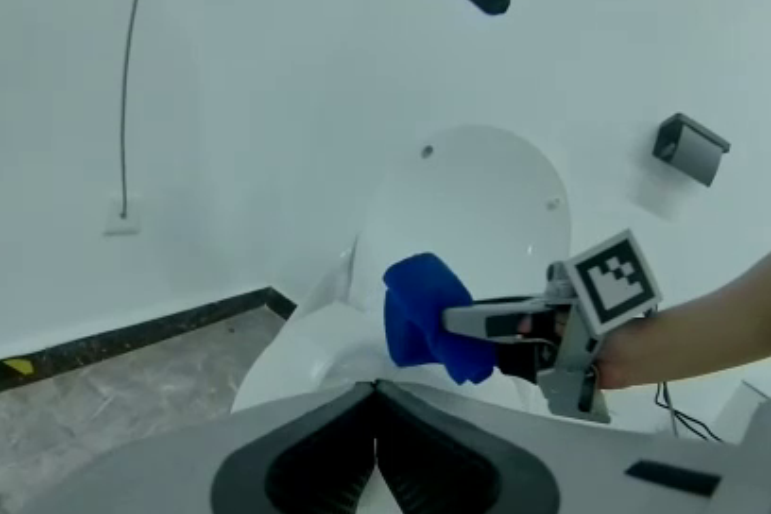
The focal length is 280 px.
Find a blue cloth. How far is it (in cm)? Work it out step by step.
Position in the image: (420, 284)
Edges: (401, 261), (457, 383)
Span in the image = √((457 - 401)² + (383 - 261)²) = 134 px
Actual span ≈ 13.4 cm
Depth = focal length · actual span / span in the image = 280 · 13.4 / 134 = 28.0 cm
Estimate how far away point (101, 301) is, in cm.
57.1
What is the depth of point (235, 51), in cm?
61.9
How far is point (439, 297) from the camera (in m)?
0.273
